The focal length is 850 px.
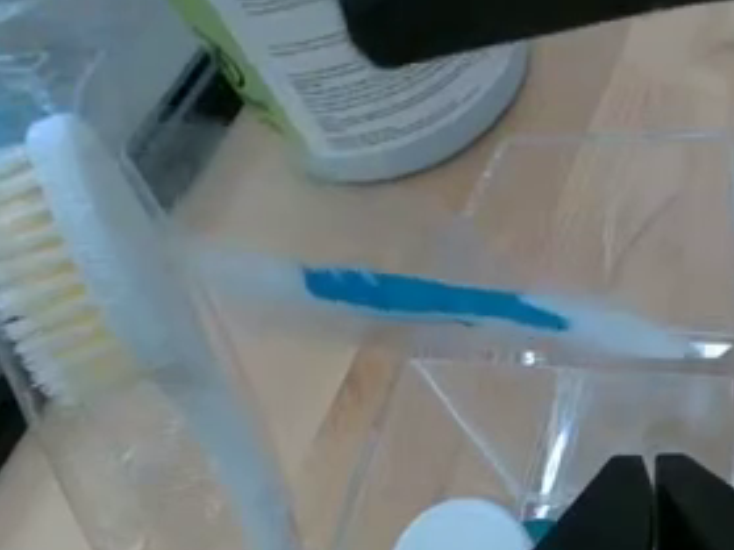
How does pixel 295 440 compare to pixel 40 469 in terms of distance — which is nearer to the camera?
pixel 295 440

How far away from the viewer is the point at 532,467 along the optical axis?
0.757 feet

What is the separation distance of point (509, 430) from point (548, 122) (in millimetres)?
123

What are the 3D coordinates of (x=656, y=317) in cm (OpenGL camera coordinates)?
(8.5, -1.2, -24.0)

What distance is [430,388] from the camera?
0.857 ft

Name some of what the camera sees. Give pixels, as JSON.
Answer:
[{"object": "clear cup", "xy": [624, 427]}]

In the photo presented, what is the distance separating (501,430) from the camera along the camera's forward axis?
0.24 m

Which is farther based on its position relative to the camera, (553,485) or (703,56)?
(703,56)

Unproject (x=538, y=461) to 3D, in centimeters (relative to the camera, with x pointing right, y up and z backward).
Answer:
(4.7, -5.2, -23.1)

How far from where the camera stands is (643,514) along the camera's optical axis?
81 millimetres

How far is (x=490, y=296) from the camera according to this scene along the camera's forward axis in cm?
27.1

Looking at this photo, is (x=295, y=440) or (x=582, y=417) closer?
(x=582, y=417)

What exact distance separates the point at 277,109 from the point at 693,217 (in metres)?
0.14

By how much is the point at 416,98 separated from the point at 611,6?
0.21 m

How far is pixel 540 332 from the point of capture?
25.5 centimetres

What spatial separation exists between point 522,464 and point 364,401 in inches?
2.29

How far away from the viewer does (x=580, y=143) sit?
0.29 m

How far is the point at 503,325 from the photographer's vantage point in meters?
0.26
